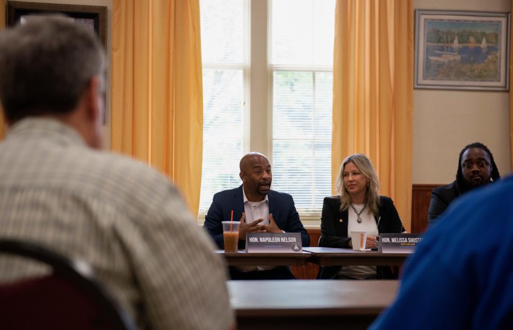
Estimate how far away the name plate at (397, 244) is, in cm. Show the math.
Edge pixels: (378, 239), (422, 239)
Physical span ≈ 26.2 cm
Span in pixels = 422 - 378 = 44 px
Focal length ≈ 560 px
Distance = focal length * physical span / span in pixels = 560 * 26.2 / 44 = 333.5 cm
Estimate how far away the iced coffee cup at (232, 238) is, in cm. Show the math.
Edge pixels: (231, 221), (231, 252)
Physical span ≈ 18.4 cm
Span in pixels = 252 - 221 = 31 px
Distance = focal length * physical span / span in pixels = 560 * 18.4 / 31 = 332.4 cm
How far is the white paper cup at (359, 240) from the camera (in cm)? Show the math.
Edge pixels: (358, 230), (358, 250)
Physical span ≈ 12.2 cm
Span in pixels = 250 - 230 = 20 px
Distance = focal length * physical span / span in pixels = 560 * 12.2 / 20 = 341.6 cm
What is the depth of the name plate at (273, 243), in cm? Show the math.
Edge pixels: (245, 242), (302, 242)
Physical span ≈ 33.4 cm
Span in pixels = 302 - 245 = 57 px
Distance = focal length * physical span / span in pixels = 560 * 33.4 / 57 = 328.1 cm
